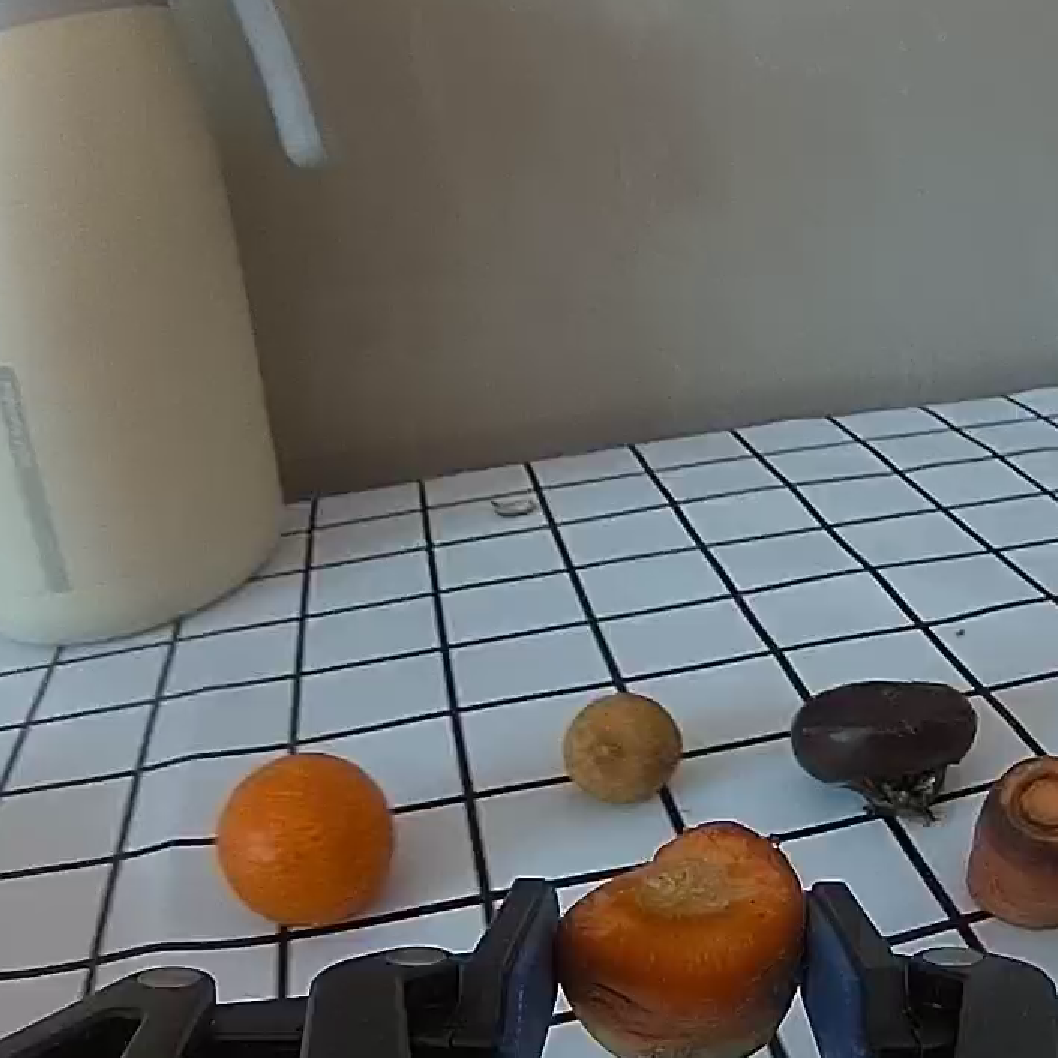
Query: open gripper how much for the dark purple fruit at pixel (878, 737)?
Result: 3.7 centimeters
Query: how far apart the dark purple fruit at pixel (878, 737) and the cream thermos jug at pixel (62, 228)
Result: 29.6 centimeters
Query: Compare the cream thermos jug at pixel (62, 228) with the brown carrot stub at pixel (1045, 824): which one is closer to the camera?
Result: The brown carrot stub
